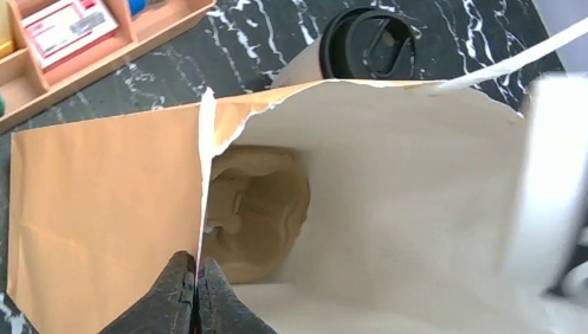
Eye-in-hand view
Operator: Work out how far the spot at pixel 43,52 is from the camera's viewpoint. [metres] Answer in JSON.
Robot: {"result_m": 0.350}
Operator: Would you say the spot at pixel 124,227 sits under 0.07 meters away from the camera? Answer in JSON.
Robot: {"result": false}
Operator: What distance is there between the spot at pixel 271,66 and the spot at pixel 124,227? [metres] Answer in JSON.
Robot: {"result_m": 0.350}
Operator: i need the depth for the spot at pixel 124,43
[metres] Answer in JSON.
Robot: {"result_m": 0.396}
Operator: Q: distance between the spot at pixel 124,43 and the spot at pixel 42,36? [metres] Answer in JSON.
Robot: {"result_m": 0.066}
